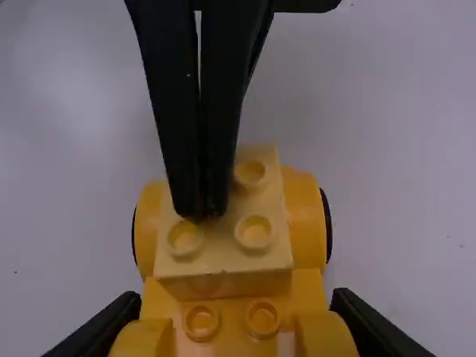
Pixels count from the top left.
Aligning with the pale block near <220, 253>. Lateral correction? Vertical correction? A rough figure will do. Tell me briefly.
It needs 0 cm to the left and 3 cm up.
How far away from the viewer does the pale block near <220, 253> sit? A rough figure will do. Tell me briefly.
It's 7 cm away.
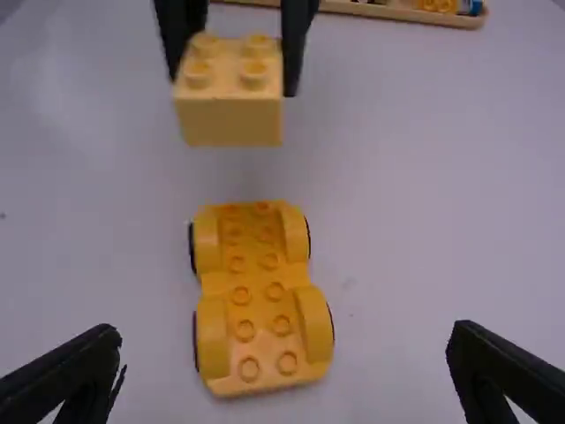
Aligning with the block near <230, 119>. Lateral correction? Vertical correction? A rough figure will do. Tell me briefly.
It needs 2 cm to the left and 5 cm up.
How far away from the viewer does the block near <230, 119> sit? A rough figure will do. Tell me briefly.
It's 10 cm away.
